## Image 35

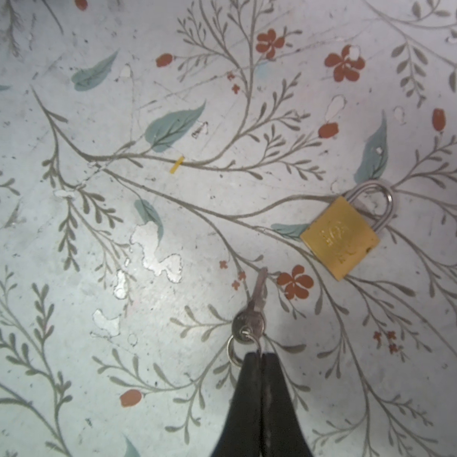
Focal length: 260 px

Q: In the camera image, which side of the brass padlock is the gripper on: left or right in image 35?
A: left
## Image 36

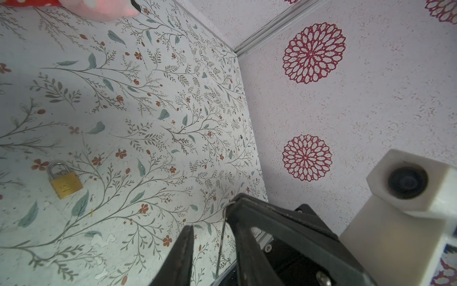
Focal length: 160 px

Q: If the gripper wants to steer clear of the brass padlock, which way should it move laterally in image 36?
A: right
